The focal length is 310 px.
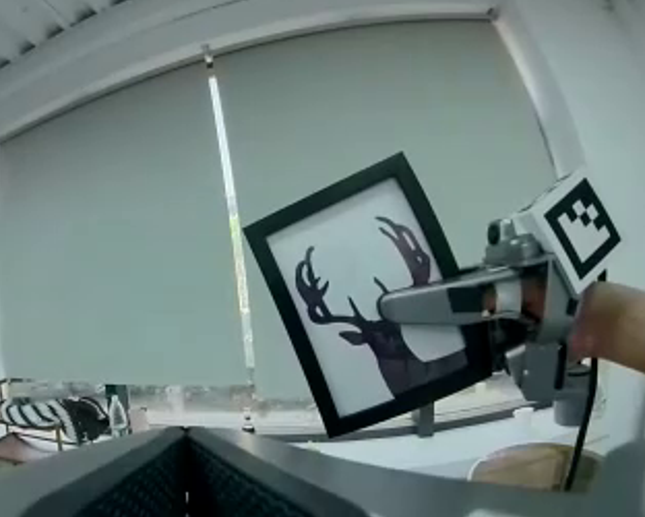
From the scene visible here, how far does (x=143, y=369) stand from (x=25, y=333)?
0.92 m

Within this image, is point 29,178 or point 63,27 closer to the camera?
point 63,27

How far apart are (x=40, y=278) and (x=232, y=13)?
1.96m

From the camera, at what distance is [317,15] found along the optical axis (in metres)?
1.52

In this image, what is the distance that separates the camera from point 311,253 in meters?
0.26

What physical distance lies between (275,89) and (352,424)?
1702 mm

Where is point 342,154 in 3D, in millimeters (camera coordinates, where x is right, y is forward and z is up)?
(112, 1582, 510)

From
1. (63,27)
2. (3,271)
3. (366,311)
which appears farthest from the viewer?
(3,271)

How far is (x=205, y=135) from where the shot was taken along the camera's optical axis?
60.03 inches

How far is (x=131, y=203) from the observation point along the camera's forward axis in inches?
57.39

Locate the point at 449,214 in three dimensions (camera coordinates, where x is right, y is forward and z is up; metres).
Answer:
(0.622, 1.605, 0.213)

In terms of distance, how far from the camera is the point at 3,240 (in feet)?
4.45

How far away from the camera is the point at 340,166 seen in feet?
5.17

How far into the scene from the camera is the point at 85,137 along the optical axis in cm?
146.8

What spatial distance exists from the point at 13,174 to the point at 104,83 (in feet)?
3.12

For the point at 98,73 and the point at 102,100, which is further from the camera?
the point at 102,100

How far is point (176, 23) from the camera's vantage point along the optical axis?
1412 millimetres

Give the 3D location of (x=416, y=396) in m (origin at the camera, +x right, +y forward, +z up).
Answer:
(0.083, 0.259, -0.110)

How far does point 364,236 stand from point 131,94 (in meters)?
1.94

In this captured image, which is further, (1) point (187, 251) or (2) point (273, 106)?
(2) point (273, 106)

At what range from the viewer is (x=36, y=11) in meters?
0.99

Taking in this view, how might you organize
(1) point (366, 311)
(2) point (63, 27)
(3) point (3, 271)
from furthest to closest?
(3) point (3, 271) > (2) point (63, 27) > (1) point (366, 311)

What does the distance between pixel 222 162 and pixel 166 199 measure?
0.35 m
